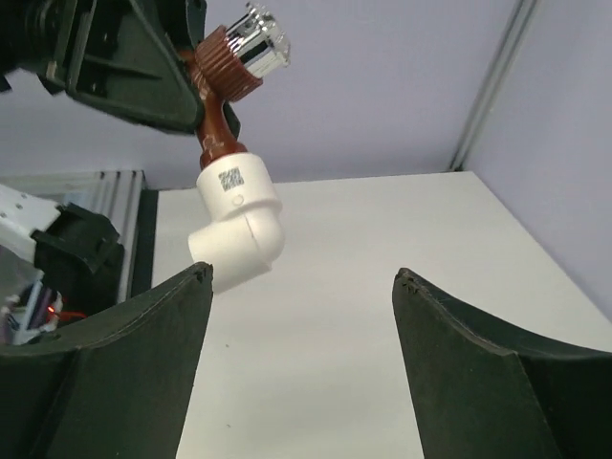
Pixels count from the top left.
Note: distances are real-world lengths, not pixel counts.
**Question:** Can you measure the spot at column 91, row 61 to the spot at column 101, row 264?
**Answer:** Approx. 35.3 cm

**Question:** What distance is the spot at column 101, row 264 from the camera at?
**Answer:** Approx. 49.3 cm

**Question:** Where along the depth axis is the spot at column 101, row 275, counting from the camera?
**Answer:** Approx. 48.9 cm

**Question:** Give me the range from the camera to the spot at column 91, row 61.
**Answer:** Approx. 20.7 cm

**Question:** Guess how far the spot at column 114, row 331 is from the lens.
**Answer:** Approx. 8.1 cm

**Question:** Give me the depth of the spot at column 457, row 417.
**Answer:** Approx. 8.6 cm

